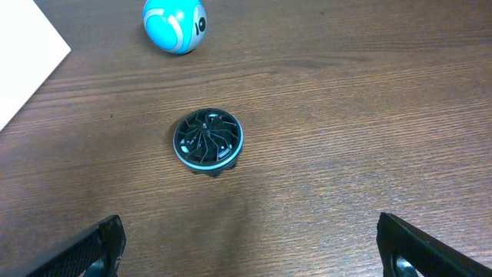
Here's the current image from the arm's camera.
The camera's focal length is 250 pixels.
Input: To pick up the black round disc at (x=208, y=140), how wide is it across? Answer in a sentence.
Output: A grasp on the black round disc at (x=208, y=140) requires a jaw opening of about 52 mm.
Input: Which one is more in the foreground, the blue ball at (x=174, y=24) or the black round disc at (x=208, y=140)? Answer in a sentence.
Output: Comparing the blue ball at (x=174, y=24) with the black round disc at (x=208, y=140), the nearer to the camera is the black round disc.
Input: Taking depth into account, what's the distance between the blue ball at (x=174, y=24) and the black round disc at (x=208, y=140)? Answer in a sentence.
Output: The blue ball at (x=174, y=24) and the black round disc at (x=208, y=140) sit about 115 mm from each other.
